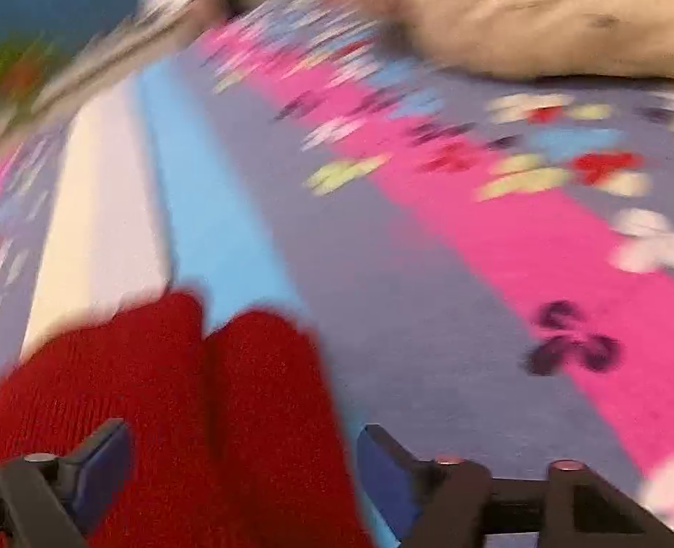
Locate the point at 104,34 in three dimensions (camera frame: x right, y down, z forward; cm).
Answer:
(-107.3, -118.2, 225.4)

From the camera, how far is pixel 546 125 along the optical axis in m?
0.504

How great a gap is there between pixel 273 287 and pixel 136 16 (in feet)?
7.637

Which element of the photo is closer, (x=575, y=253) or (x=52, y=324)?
(x=575, y=253)

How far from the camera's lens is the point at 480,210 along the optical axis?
438mm

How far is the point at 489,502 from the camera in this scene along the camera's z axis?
83 millimetres

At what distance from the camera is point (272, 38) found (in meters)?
1.155

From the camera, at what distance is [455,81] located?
2.151 feet

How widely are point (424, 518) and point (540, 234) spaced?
353 mm

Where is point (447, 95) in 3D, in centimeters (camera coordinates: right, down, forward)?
(14.0, -21.7, 63.1)

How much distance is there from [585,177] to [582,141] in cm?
6.2

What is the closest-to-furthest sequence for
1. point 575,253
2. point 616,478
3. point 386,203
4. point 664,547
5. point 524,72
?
point 664,547
point 616,478
point 575,253
point 386,203
point 524,72

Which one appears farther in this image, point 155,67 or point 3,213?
point 155,67

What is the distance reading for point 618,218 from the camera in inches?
14.64

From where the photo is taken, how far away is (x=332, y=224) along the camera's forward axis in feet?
1.628

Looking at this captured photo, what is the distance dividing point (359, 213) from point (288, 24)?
0.897 meters

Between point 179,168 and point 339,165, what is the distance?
0.283 metres

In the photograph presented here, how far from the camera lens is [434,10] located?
0.600 meters

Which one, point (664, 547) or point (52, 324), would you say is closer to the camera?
point (664, 547)

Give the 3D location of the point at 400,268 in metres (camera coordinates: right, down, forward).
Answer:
(0.049, -0.004, 0.414)

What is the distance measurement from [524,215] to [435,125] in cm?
21.0

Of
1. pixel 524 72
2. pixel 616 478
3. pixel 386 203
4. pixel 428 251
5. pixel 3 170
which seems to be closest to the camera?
pixel 616 478

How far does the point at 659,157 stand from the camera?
40.4 centimetres
